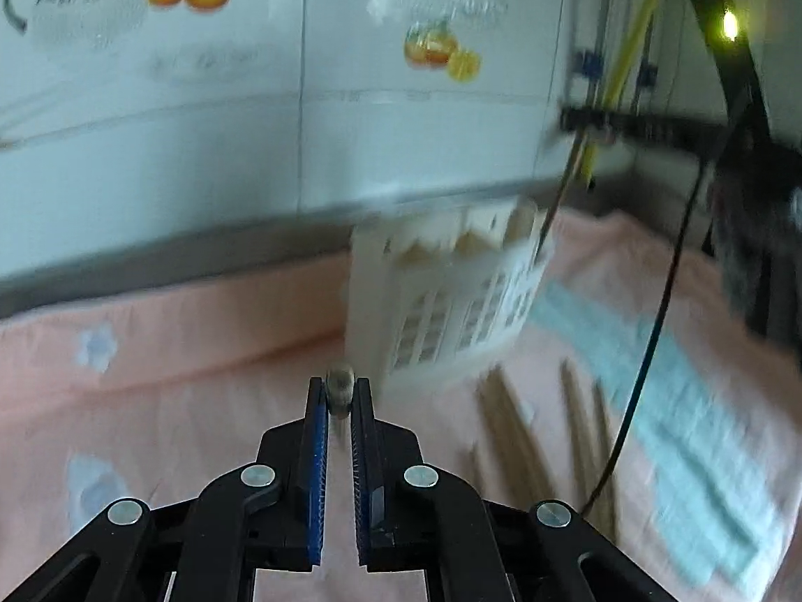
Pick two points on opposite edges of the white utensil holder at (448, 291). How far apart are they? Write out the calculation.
Physical size ≈ 14.5 cm
Edge pixels: (432, 211), (461, 373)
Size in the image = √((461 - 432)² + (373 - 211)²) = 165 px
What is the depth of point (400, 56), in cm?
35.4
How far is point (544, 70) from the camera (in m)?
0.435
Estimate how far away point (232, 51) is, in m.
0.290
